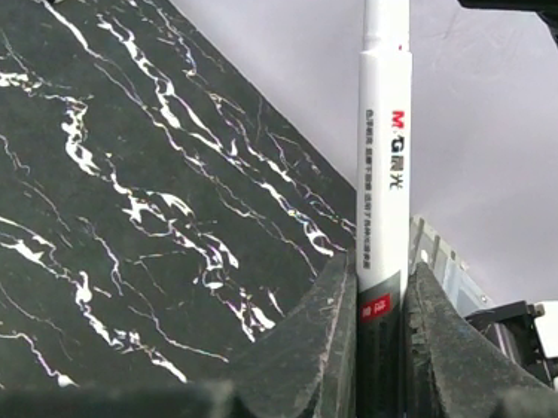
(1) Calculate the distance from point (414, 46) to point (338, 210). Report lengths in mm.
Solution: 184 mm.
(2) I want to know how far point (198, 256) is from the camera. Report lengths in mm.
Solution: 485 mm.
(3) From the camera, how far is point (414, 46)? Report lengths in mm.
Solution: 641 mm.
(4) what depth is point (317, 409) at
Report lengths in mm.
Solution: 70 mm.
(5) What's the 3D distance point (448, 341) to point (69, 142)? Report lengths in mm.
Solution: 412 mm.
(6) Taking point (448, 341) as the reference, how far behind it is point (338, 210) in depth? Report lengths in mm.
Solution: 558 mm.
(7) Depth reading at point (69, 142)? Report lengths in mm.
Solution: 464 mm.
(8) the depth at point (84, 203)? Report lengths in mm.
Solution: 444 mm.
